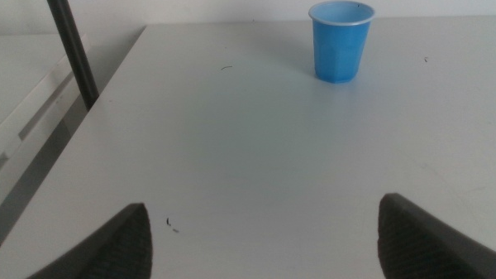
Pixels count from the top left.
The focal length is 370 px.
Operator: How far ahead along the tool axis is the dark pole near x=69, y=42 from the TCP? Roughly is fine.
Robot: 32 cm.
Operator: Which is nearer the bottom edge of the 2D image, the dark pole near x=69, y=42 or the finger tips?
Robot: The finger tips are closer to the bottom edge than the dark pole near x=69, y=42.
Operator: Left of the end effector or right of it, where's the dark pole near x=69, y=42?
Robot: Confirmed: left.
